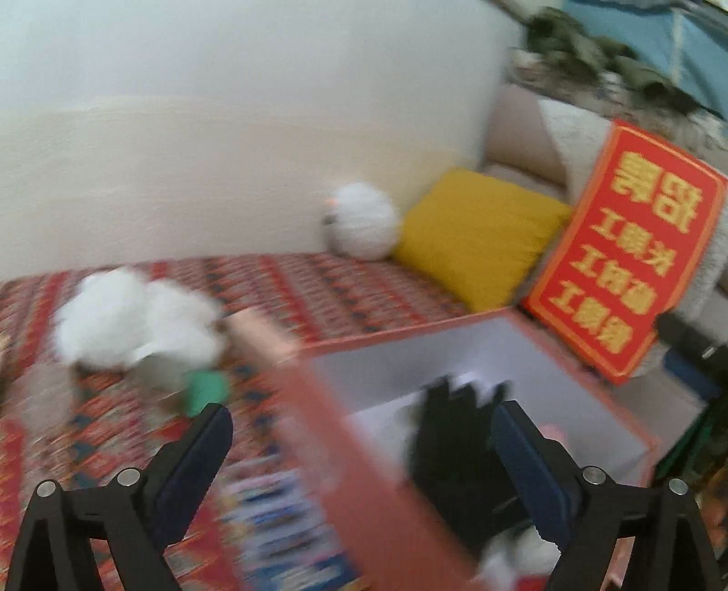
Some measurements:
How far does the camera sit from the spot at pixel (x=390, y=558) (cm)? Answer: 19.5
If I'm looking through this camera, how far away is the spot at pixel (x=101, y=211) (cm)? Answer: 50.7
How far is the spot at pixel (x=382, y=152) from the spot at pixel (x=357, y=305) (cm)? Answer: 41.5
The spot at pixel (x=394, y=293): more than 200 centimetres from the lens or not? Answer: No.
The spot at pixel (x=394, y=293) is how far from the spot at pixel (x=101, y=211) (cm)? Answer: 63.5
the spot at pixel (x=357, y=305) further from lens than the spot at pixel (x=382, y=152) Answer: No.
Which one's nearer, the spot at pixel (x=159, y=437) or the spot at pixel (x=570, y=152)? Answer: spot at pixel (x=159, y=437)
how far apart the spot at pixel (x=570, y=152) and the spot at pixel (x=390, y=558)
(in cm) Answer: 84.2
